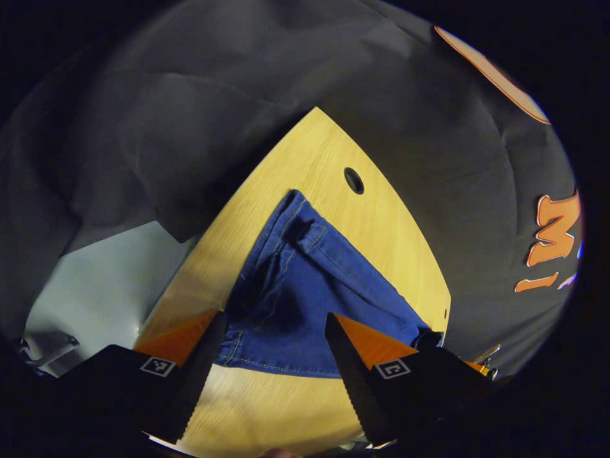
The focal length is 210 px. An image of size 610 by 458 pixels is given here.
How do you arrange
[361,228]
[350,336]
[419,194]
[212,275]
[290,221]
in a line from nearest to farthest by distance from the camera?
[350,336] < [212,275] < [290,221] < [361,228] < [419,194]

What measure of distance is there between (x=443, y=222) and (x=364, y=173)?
30.6cm

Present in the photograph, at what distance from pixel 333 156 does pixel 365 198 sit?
105 mm

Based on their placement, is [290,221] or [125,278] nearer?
[290,221]

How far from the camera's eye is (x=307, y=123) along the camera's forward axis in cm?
33.7

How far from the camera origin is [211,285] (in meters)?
0.149

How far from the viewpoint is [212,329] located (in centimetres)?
10.4

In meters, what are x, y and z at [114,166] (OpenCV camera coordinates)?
(-0.455, -0.183, 0.310)

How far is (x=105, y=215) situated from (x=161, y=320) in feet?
2.156

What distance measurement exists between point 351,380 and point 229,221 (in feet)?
0.573

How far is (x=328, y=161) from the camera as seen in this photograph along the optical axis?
334mm

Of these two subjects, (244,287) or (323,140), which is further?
(323,140)

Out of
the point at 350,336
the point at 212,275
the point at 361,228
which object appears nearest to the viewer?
the point at 350,336

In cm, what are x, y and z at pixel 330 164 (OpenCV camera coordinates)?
(4.7, -12.6, 33.6)

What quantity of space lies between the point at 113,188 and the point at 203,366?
59.8 centimetres

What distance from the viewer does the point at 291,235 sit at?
0.213 m

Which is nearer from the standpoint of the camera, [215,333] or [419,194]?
[215,333]

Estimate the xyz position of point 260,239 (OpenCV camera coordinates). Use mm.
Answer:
(-43, 12, 193)

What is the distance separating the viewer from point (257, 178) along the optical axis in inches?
8.73

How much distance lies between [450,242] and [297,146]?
0.559m

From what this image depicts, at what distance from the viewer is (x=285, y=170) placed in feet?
0.842

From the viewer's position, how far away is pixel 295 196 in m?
0.233

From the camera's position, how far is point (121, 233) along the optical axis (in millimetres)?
589
